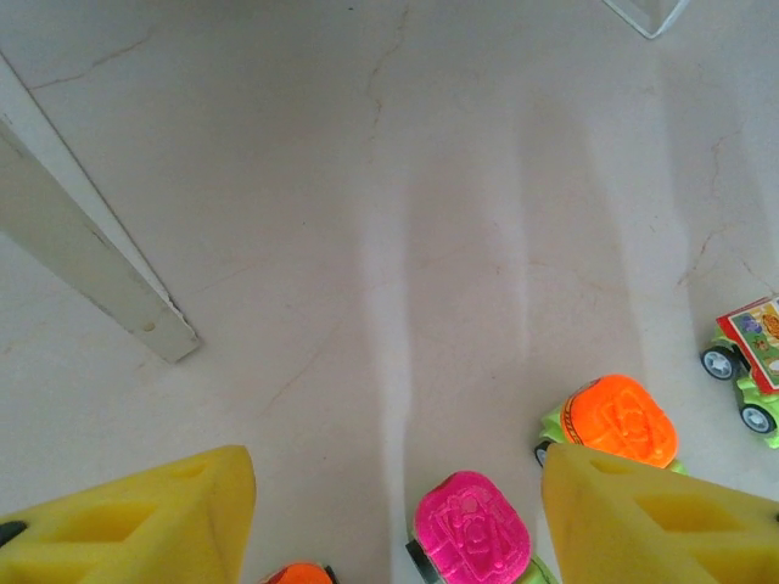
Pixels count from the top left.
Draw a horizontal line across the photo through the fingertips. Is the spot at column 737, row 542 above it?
no
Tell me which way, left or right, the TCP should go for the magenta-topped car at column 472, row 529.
right
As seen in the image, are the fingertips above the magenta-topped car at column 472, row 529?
yes
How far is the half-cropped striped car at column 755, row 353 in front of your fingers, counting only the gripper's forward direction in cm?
7.2 cm
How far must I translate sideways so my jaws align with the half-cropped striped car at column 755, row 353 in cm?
right by 12.6 cm
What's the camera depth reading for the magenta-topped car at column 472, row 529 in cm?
12.2 cm
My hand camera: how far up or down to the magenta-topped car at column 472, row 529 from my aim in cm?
down by 3.6 cm
